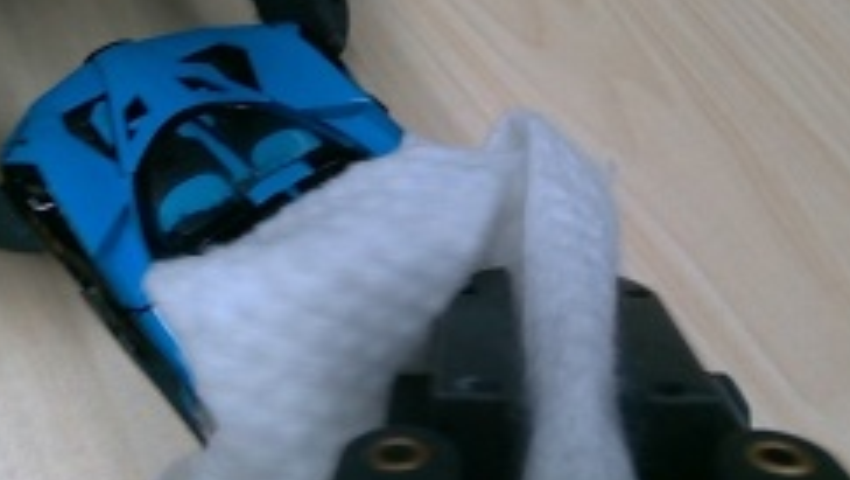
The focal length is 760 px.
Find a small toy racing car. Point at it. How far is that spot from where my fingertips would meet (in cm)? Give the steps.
Where the fingertips would meet: at (528, 321), depth ≈ 11.2 cm
Small toy racing car: at (208, 120), depth ≈ 14.4 cm
Ahead = object depth - fingertip depth = 14.4 - 11.2 = 3.2 cm
Right of the fingertips ≈ -5.8 cm
Down from the fingertips ≈ -3.6 cm
Total distance = √(ahead² + right² + down²) = √(3.2² + (-5.8)² + (-3.6)²) = 7.5 cm
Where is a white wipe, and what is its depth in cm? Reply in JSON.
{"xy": [302, 310], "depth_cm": 9.5}
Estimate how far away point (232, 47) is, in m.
0.16
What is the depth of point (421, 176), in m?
0.12
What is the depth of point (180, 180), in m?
0.14
